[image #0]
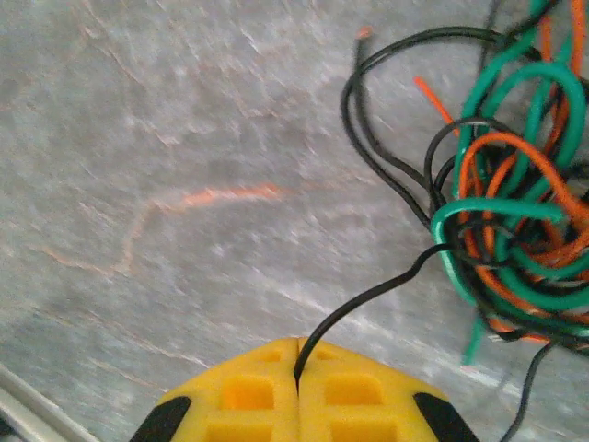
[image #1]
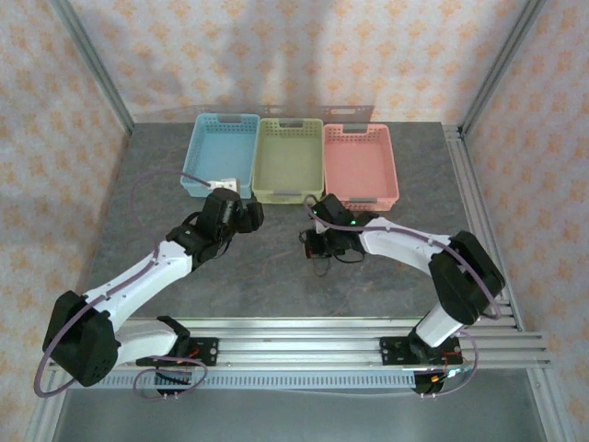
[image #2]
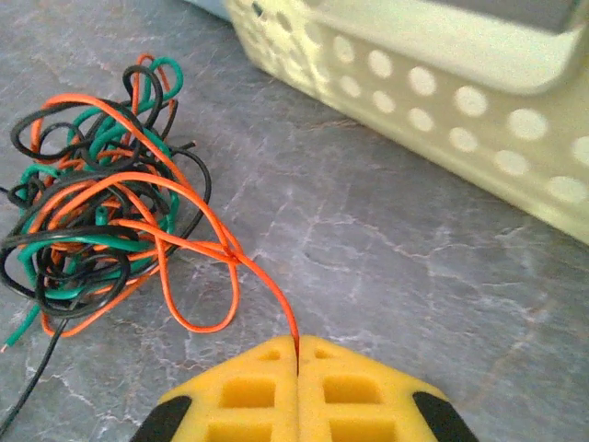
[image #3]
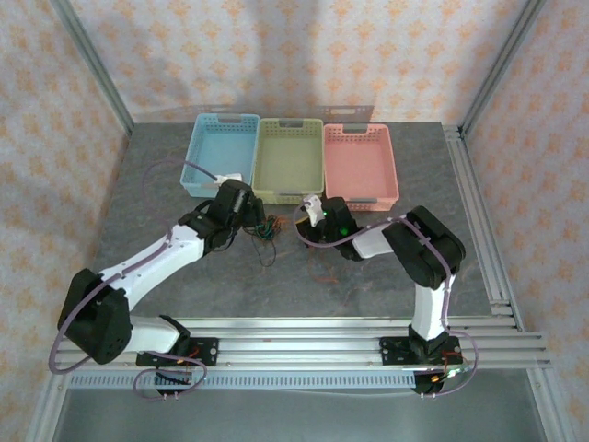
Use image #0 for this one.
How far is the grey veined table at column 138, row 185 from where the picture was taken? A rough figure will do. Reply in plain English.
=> Depth: 0.18 metres.
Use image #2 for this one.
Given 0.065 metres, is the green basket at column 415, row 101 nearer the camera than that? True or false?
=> false
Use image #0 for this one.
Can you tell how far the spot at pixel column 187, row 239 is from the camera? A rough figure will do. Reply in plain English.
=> 0.17 metres, roughly.
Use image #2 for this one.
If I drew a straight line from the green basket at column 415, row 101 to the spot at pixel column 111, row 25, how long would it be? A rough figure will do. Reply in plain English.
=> About 0.23 metres apart.
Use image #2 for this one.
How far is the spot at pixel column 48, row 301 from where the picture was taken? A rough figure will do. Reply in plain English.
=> I'd estimate 0.12 metres.
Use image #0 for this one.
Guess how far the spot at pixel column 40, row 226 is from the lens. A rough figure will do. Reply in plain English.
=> 0.22 metres, roughly.
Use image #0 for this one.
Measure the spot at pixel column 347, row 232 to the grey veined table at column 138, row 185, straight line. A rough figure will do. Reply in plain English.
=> I'd say 0.11 metres.
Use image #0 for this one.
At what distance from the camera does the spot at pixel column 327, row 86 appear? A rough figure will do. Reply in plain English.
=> It's roughly 0.13 metres from the lens.
